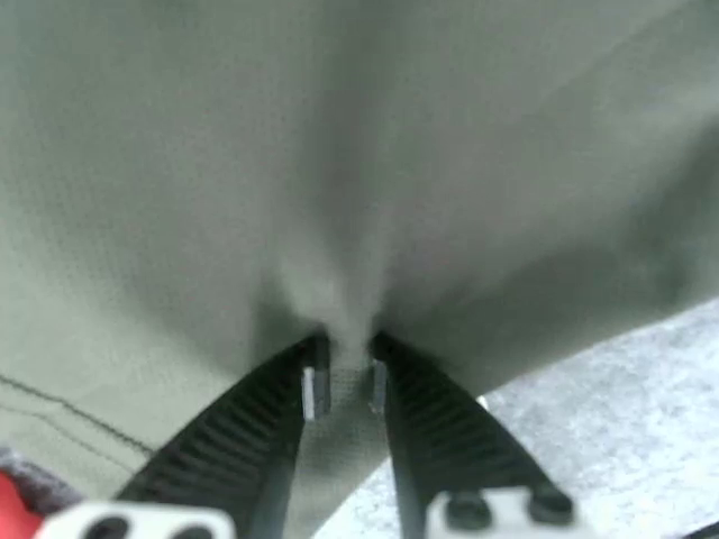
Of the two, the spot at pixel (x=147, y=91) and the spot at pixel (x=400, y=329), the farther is the spot at pixel (x=400, y=329).
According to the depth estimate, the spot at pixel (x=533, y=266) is 11 centimeters from the camera.
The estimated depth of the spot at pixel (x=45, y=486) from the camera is 14 centimeters.
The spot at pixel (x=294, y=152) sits 9 centimeters from the camera.
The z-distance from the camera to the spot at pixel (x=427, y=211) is 10 centimeters.
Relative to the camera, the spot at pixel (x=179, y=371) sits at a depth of 12 centimeters.
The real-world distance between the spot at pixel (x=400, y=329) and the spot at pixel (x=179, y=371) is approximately 5 centimeters.
